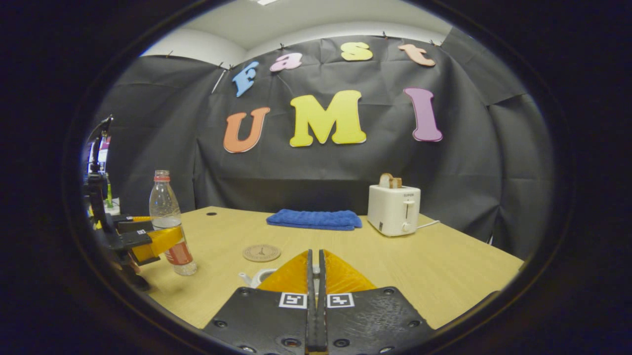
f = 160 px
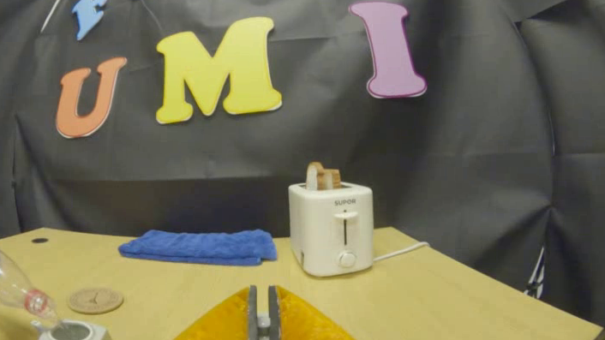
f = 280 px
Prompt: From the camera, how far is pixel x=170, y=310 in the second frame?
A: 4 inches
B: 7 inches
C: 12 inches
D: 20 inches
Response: C: 12 inches

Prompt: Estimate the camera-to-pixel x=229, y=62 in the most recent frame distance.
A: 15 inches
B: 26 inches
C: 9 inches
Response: B: 26 inches

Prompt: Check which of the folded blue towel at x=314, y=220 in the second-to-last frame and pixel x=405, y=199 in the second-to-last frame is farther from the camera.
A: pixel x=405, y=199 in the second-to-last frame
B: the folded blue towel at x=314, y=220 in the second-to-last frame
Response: B: the folded blue towel at x=314, y=220 in the second-to-last frame

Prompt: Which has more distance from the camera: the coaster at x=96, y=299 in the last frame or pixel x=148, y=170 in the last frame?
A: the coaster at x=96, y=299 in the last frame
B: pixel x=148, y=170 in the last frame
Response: B: pixel x=148, y=170 in the last frame

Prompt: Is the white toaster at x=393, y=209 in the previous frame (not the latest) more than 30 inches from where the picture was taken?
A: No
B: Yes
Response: A: No

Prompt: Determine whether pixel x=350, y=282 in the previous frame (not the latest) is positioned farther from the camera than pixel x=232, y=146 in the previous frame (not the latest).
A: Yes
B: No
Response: B: No

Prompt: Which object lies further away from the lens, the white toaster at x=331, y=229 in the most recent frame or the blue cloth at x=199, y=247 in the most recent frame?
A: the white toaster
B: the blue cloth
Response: B: the blue cloth

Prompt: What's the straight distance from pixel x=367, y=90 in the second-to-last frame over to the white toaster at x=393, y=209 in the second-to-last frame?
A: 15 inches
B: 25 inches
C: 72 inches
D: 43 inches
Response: B: 25 inches

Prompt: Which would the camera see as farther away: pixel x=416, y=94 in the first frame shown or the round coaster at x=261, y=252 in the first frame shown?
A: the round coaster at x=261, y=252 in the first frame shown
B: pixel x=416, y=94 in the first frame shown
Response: B: pixel x=416, y=94 in the first frame shown

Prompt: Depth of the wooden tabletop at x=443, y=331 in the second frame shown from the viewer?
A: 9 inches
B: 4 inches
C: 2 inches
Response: A: 9 inches

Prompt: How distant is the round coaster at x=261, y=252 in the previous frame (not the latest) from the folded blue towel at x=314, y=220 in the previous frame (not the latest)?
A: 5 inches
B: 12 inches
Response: B: 12 inches

